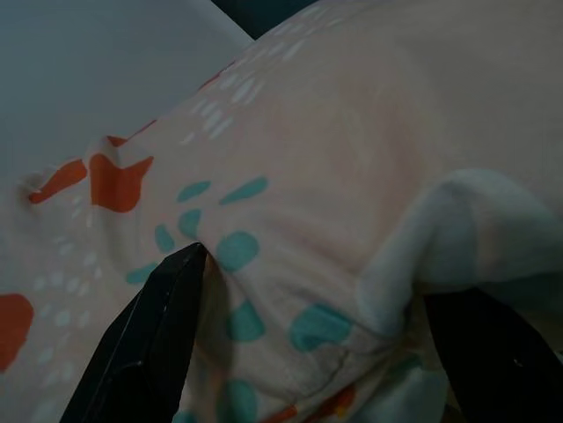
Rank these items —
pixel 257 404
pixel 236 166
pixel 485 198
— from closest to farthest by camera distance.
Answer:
pixel 485 198 → pixel 257 404 → pixel 236 166

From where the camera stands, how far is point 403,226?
74 millimetres

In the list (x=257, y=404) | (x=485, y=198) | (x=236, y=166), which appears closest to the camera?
(x=485, y=198)

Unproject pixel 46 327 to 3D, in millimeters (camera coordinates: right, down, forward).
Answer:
(-89, 45, 134)

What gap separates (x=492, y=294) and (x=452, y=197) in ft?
0.074

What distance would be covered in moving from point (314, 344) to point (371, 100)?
0.064 metres

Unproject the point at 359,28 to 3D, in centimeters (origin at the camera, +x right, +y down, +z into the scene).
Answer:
(2.4, -5.7, 11.4)

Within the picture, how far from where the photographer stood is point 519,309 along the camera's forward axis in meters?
0.073

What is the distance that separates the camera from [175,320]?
3.40 inches

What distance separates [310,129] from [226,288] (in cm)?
5.2

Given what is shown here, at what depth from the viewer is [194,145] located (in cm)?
15.7

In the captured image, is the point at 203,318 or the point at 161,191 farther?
the point at 161,191

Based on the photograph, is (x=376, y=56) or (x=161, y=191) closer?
(x=376, y=56)

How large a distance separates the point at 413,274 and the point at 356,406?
50mm

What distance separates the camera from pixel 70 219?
158mm

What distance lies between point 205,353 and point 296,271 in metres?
0.043

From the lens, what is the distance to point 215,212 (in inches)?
4.50

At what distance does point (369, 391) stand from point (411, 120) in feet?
0.232

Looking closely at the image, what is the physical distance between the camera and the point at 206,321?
0.343ft

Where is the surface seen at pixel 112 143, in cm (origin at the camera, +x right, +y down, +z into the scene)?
(-9.1, -3.4, 19.0)

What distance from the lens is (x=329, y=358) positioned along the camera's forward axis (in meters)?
0.082

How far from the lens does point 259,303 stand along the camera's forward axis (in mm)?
88

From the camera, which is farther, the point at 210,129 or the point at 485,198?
the point at 210,129
